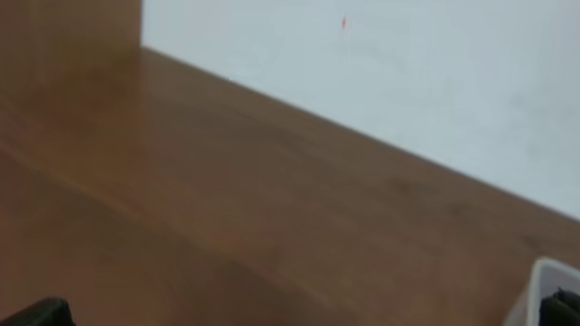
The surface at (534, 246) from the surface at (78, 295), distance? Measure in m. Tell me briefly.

Going straight from the surface at (534, 246) to the surface at (78, 295) covers 0.559 m.

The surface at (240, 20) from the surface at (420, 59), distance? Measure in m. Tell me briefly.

Going straight from the surface at (240, 20) to the surface at (420, 59) covers 0.297 m.

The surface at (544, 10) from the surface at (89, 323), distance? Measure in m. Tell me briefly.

Going straight from the surface at (544, 10) to the surface at (89, 323) covers 0.625 m.

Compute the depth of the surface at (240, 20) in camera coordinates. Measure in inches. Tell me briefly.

Along the camera's viewing axis, the surface at (240, 20) is 29.3 in out.

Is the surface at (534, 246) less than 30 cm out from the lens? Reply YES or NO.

NO

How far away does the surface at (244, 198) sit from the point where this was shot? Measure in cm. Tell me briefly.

The distance between the lens and the surface at (244, 198) is 58.2 cm.

